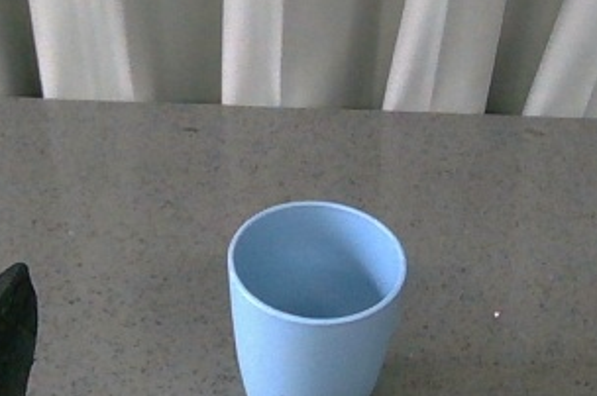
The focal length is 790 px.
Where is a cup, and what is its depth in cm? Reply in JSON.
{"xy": [315, 265], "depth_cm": 39.5}
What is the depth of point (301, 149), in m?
0.613
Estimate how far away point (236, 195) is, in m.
0.563
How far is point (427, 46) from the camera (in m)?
0.634
